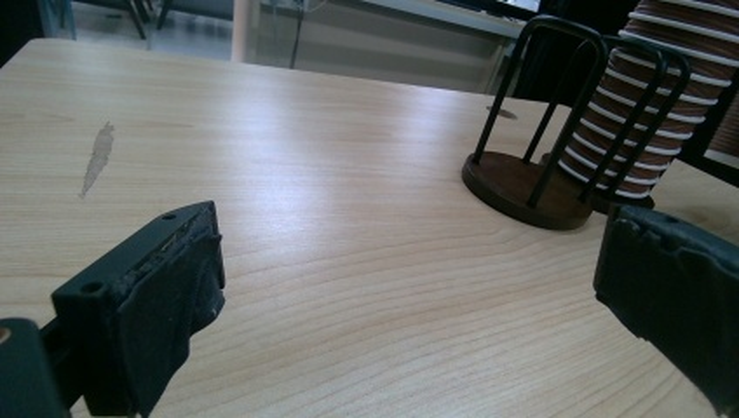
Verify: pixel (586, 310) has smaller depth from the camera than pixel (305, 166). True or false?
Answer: true
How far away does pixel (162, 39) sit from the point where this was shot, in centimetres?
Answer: 276.0 centimeters
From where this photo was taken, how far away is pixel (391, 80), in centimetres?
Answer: 174.6 centimeters
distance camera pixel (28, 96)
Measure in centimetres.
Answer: 26.4 centimeters
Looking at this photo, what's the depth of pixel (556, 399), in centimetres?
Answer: 15.5 centimeters
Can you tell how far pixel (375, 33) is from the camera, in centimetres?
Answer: 159.0 centimeters
